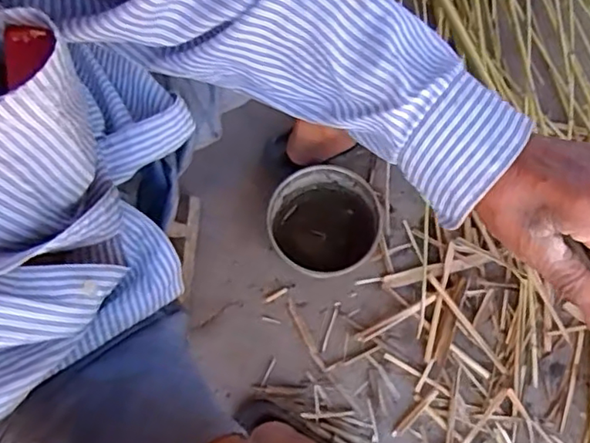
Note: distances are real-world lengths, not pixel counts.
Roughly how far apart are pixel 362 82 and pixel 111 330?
0.892 feet

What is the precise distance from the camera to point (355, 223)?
0.894 metres

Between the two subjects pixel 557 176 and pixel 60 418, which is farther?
pixel 60 418

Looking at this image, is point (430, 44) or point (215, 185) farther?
point (215, 185)

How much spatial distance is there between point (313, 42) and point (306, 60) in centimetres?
1.3

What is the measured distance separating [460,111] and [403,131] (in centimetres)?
3.5

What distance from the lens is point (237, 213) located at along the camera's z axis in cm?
92.1

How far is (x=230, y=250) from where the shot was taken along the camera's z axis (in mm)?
906

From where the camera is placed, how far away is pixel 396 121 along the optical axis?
35.2 cm

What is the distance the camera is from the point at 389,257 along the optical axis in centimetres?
89.5

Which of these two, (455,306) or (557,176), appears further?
(455,306)

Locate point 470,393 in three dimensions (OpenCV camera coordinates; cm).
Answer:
(25.0, 24.4, 82.9)

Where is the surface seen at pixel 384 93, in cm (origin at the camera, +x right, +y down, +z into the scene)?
(5.4, -7.7, 35.3)

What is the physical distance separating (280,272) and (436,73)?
58.0 cm

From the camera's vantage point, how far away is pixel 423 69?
34.8cm

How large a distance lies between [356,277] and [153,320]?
16.91 inches

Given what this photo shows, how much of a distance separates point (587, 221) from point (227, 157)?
0.693 meters

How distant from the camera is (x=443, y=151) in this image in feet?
1.157

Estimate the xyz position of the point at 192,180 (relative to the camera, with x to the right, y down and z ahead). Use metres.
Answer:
(-0.158, -0.064, 0.924)

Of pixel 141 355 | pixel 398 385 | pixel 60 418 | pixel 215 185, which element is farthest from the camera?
pixel 215 185

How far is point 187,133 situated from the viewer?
515 millimetres

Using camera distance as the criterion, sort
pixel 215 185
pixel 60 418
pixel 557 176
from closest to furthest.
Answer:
pixel 557 176 < pixel 60 418 < pixel 215 185

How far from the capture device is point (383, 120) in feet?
1.166
